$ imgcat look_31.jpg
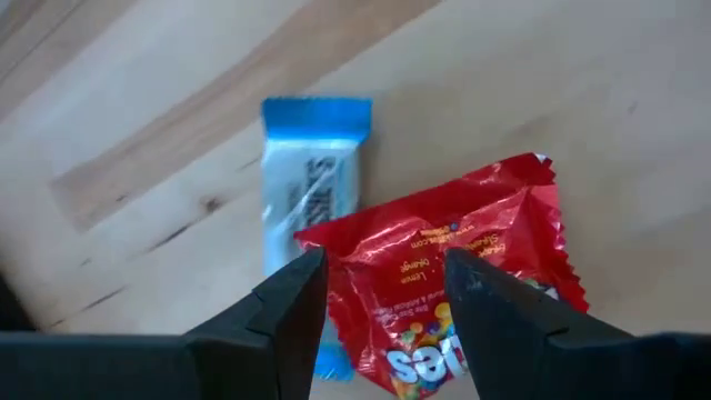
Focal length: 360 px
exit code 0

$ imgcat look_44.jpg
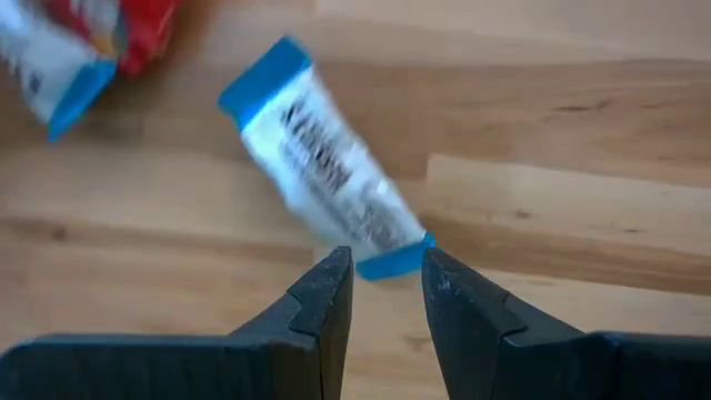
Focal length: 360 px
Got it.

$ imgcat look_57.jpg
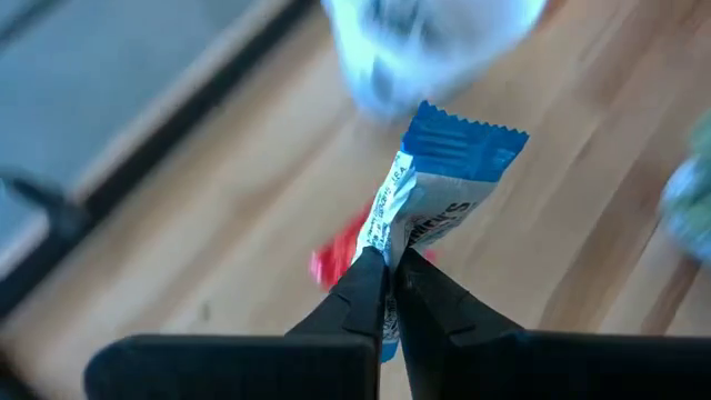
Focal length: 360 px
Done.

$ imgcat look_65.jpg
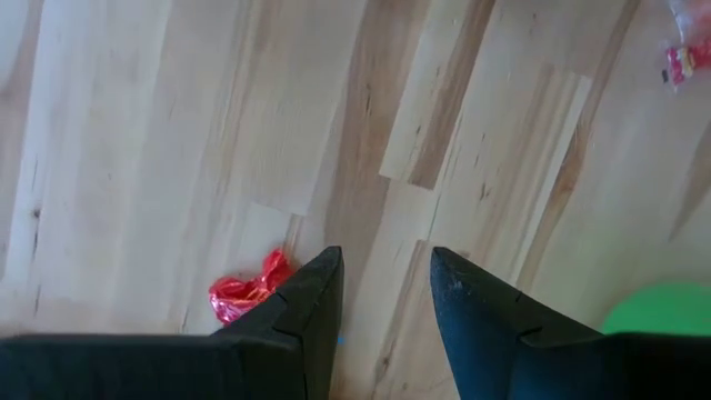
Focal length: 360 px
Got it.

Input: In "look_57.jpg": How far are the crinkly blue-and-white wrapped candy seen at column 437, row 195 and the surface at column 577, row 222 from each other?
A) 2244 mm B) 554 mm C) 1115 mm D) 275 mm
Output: D
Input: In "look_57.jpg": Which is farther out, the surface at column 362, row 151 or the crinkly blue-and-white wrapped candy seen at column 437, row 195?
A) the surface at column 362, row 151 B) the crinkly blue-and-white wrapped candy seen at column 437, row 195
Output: A
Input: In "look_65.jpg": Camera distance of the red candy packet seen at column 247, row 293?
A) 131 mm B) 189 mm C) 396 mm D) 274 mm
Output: D
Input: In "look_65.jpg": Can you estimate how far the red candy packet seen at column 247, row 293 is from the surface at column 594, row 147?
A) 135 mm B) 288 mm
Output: B
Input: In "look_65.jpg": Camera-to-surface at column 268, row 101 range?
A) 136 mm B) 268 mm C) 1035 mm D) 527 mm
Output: B
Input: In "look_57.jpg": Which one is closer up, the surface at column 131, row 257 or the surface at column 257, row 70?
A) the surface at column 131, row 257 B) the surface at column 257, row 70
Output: A
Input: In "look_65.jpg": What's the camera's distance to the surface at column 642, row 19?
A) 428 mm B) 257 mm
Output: B
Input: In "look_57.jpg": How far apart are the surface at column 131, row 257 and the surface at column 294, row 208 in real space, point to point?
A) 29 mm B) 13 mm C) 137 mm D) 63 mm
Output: C
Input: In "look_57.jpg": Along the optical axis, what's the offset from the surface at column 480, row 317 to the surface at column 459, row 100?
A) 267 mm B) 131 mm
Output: A
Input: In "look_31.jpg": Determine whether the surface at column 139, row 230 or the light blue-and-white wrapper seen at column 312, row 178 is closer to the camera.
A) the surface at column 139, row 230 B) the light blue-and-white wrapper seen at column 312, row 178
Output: B
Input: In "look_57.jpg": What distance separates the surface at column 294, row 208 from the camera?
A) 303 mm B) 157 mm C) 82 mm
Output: A
